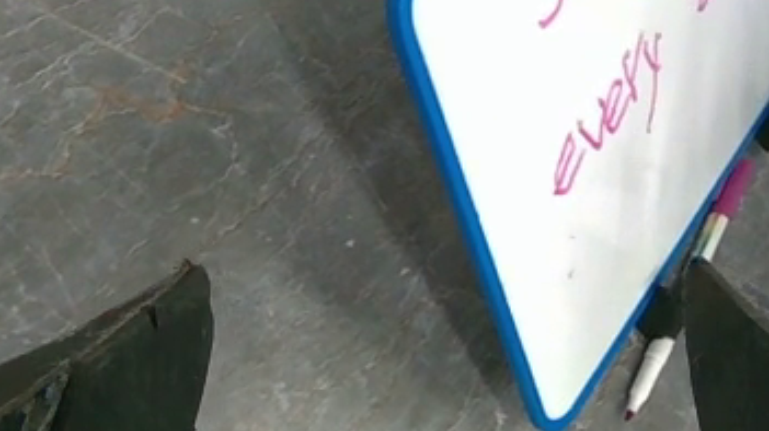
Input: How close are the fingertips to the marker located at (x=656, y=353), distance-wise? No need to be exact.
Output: 277 mm
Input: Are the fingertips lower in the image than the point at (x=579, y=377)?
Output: no
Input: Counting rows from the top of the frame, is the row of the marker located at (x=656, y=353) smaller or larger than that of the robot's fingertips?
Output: larger
